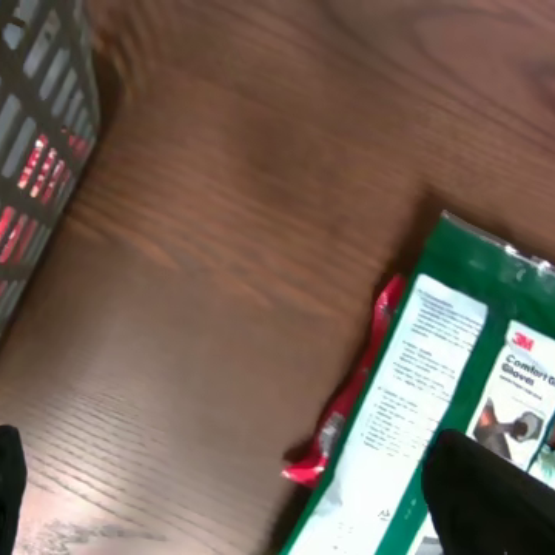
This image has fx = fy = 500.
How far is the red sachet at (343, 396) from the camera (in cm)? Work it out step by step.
Actual size ~ 15.8 cm
Opposite edges: (297, 482), (403, 288)
Size in pixels = sqrt((403 - 297)**2 + (482 - 288)**2) = 221 px
Distance = focal length * actual size / size in pixels = 500 * 15.8 / 221 = 35.7 cm
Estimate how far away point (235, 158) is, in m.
0.38
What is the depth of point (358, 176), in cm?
38.2
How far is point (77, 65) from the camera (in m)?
0.24
